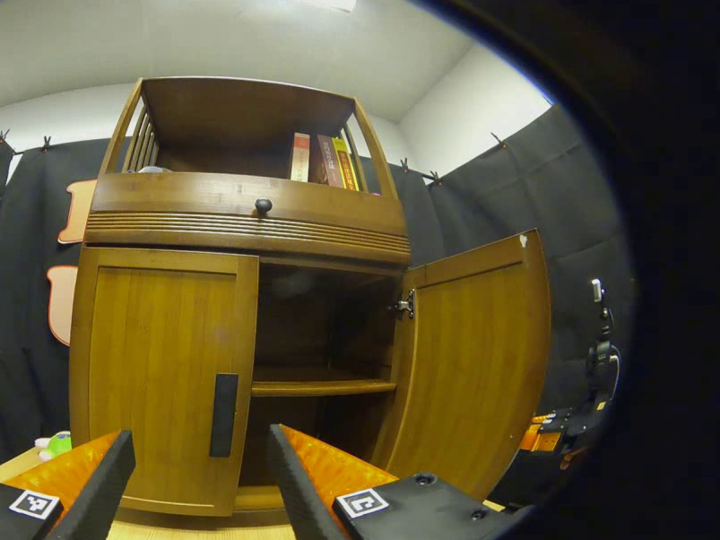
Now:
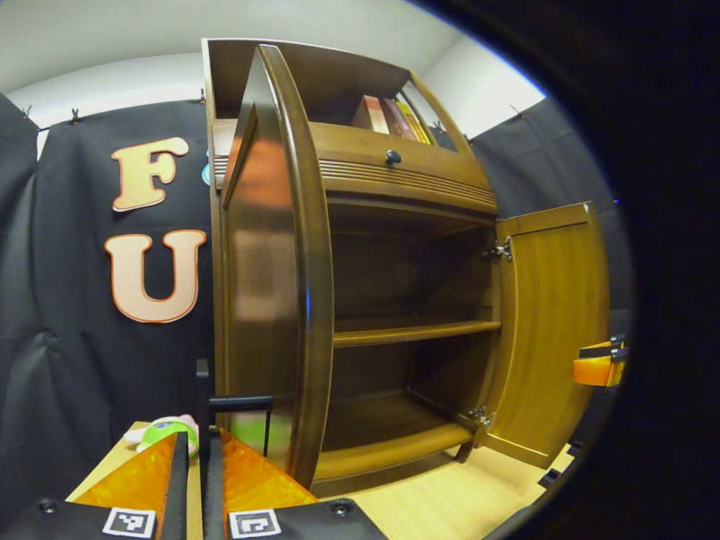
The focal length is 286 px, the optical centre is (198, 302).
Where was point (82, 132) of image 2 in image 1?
[49, 160]
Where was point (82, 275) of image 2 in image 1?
[27, 297]
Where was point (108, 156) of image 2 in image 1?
[64, 188]
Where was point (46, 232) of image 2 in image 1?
[1, 254]
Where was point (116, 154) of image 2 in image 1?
[70, 187]
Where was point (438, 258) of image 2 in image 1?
[353, 309]
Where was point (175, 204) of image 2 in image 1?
hidden
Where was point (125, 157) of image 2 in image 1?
[77, 191]
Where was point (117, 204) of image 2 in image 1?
[62, 237]
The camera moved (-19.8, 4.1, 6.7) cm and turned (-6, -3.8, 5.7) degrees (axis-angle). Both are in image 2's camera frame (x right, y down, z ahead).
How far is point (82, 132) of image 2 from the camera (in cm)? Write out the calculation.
Same point in image 1: (49, 160)
Lens distortion: too large to triangulate
Depth ≈ 93.7 cm
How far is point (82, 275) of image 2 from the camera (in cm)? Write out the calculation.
Same point in image 1: (27, 297)
Lens distortion: too large to triangulate
Depth ≈ 94.9 cm
